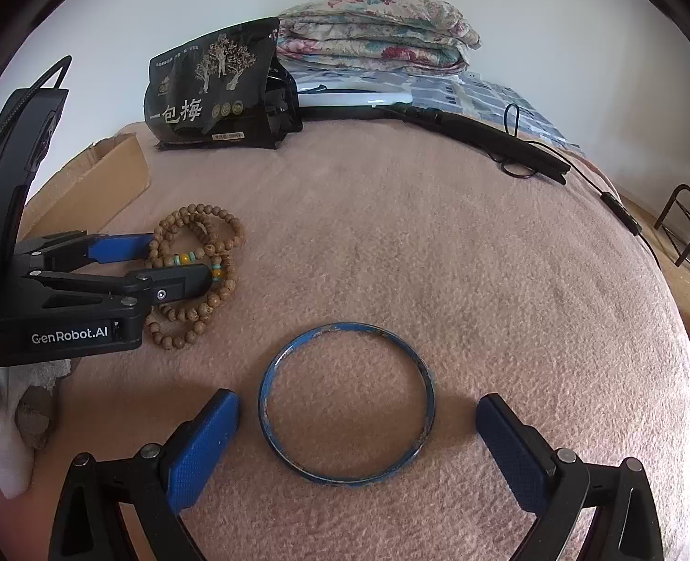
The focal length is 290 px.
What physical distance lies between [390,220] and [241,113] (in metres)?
0.210

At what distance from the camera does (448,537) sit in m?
0.067

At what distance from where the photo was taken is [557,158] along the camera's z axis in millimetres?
240

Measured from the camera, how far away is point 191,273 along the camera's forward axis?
0.426 ft

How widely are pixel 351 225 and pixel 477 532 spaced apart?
0.174 metres

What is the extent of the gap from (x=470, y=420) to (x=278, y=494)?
8.1cm

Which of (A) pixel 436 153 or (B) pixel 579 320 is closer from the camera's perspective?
(B) pixel 579 320

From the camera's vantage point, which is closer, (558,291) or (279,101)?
(558,291)

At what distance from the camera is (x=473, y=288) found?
143mm

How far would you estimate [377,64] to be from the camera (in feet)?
2.576

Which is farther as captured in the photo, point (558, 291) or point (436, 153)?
point (436, 153)

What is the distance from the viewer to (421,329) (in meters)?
0.127

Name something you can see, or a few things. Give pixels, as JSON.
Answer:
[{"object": "blue bangle", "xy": [346, 404]}]

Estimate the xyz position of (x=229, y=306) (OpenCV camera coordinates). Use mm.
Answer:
(-59, 12, 138)

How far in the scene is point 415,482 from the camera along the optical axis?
0.084m

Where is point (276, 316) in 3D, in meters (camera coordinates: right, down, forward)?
(-0.033, 0.017, 0.133)

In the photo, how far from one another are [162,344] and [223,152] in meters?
0.241

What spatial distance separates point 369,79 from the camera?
0.660 meters
